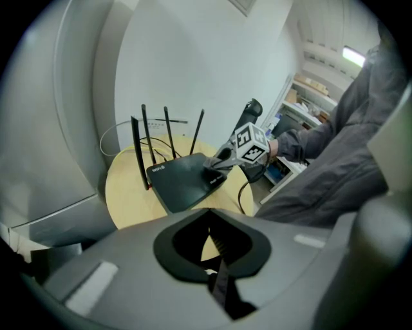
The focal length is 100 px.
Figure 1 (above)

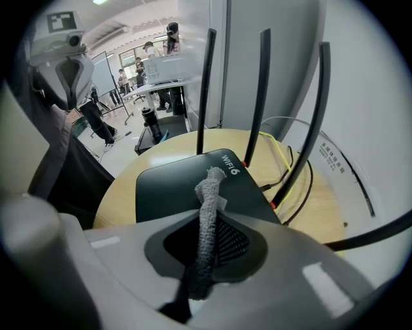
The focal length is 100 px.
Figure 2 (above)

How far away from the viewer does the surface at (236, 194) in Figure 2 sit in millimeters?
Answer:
127 millimetres
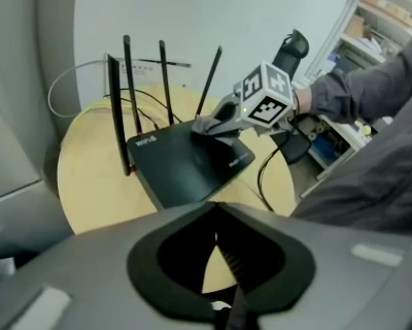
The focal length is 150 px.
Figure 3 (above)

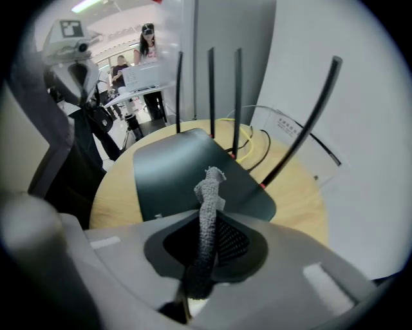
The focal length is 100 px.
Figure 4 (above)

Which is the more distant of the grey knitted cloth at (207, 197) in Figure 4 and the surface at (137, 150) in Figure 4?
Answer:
the surface at (137, 150) in Figure 4
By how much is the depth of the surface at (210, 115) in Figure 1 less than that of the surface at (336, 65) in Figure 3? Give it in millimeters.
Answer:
352 millimetres
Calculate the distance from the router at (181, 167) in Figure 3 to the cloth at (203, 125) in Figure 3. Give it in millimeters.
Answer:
108 millimetres
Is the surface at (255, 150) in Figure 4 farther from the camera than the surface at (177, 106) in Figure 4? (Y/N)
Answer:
Y
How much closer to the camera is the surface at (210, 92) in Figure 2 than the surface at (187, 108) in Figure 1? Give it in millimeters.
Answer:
275 millimetres
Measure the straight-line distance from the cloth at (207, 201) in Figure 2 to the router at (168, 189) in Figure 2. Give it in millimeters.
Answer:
64 millimetres
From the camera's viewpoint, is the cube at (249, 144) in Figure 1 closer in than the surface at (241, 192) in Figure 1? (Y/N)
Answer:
Y
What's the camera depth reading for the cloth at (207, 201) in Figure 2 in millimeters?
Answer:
99 millimetres
